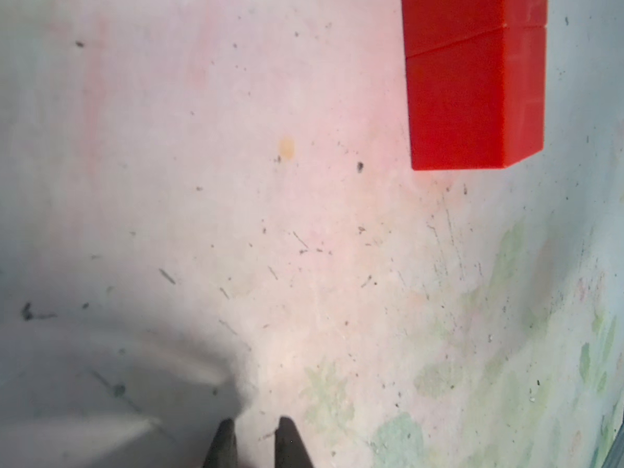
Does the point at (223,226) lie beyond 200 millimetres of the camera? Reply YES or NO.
NO
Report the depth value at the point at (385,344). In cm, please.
14 centimetres
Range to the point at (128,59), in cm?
7 centimetres
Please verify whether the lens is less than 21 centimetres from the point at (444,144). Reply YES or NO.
YES
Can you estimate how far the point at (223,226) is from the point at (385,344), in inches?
3 inches
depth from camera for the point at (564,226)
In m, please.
0.27 metres
